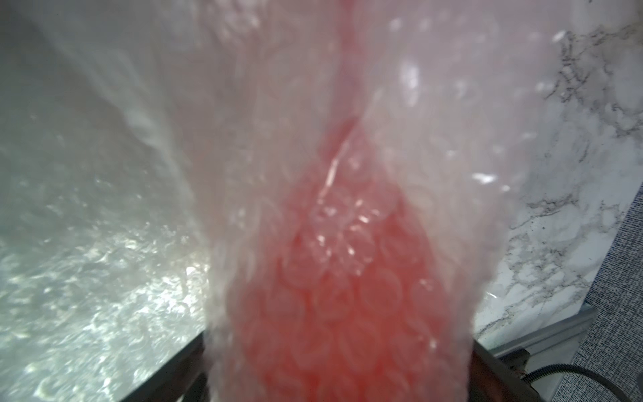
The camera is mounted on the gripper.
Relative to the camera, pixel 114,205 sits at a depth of 11 centimetres.
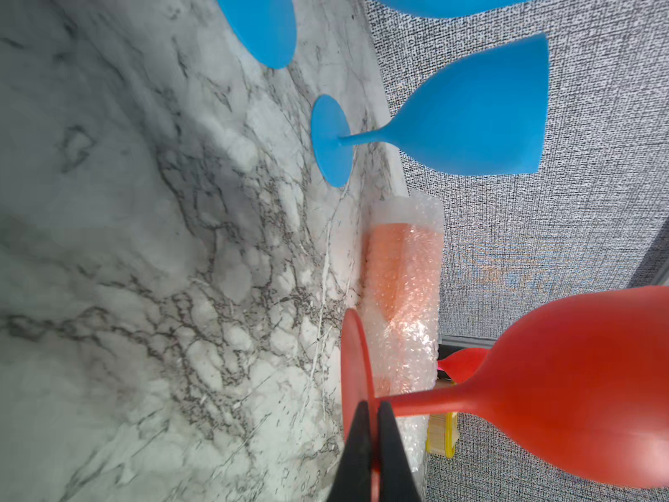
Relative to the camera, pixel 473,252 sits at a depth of 62 centimetres.
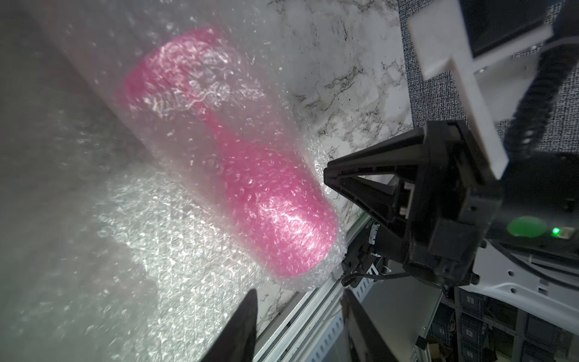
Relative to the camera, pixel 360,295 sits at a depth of 39 centimetres.
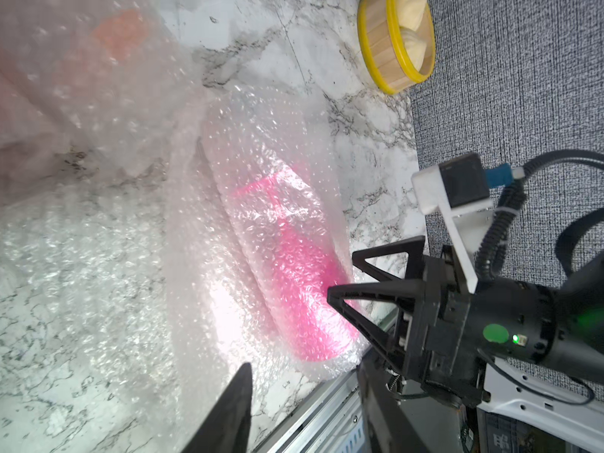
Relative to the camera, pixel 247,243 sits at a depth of 22 centimetres.
